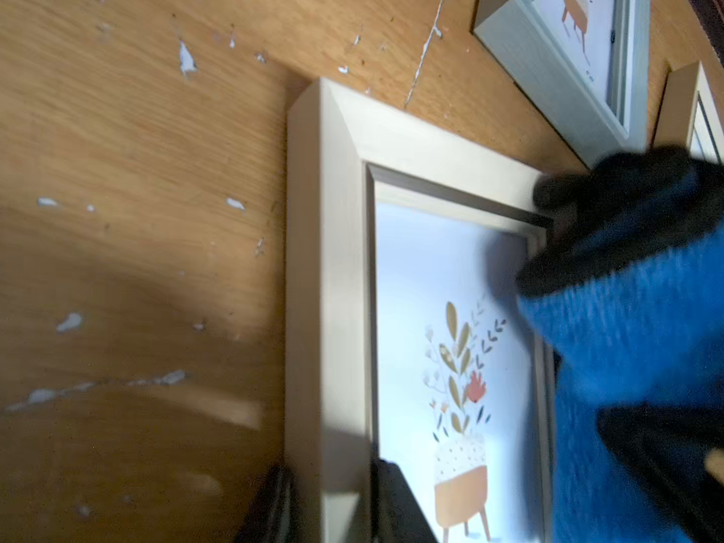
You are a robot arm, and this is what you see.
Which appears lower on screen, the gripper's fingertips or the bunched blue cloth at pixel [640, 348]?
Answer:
The gripper's fingertips are lower in the image.
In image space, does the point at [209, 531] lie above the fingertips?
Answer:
No.
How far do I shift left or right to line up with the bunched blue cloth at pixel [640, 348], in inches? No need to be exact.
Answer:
Estimate: 4 inches to the right.
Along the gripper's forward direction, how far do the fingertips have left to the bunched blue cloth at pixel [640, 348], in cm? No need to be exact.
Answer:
Looks like 3 centimeters.
